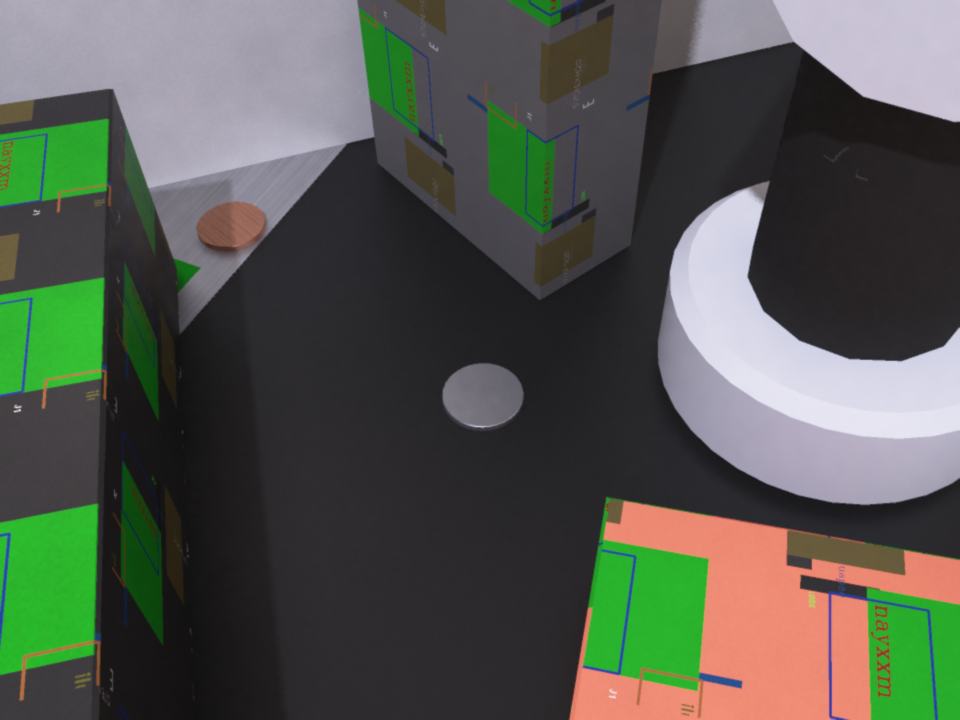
(1) Check whether the point at (792,411) lies at a greater depth than the coin located at (231,226).
Solution: no
(2) What's nearer the camera in this picture, the point at (788,40) or the point at (895,407)?
Solution: the point at (895,407)
(3) I'm trying to figure out if the point at (798,646) or the point at (490,633) is closer to the camera. Which?
Solution: the point at (798,646)
(4) Is the point at (715,706) in excess of 10 in from the lens?
Solution: no
(5) what is distance of the point at (535,570) to the camera
(in inches)
Solution: 9 in
(6) Determine the distance from the point at (715,706) to the coin located at (231,226). (in inches)
Solution: 8 in
(7) Estimate the distance that separates the point at (895,407) and the point at (535,570). (in inches)
Solution: 3 in
